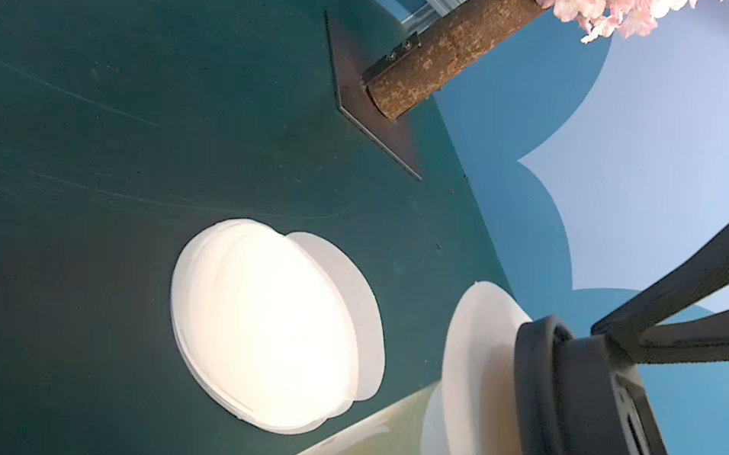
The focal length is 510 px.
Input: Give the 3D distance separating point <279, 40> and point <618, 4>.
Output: Approximately 306 mm.
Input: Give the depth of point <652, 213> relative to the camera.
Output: Approximately 654 mm.
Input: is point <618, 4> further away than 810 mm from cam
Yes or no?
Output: No.
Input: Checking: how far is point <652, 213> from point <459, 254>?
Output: Approximately 299 mm.
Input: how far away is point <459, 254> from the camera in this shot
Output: Approximately 599 mm.
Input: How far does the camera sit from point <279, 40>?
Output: Approximately 465 mm.
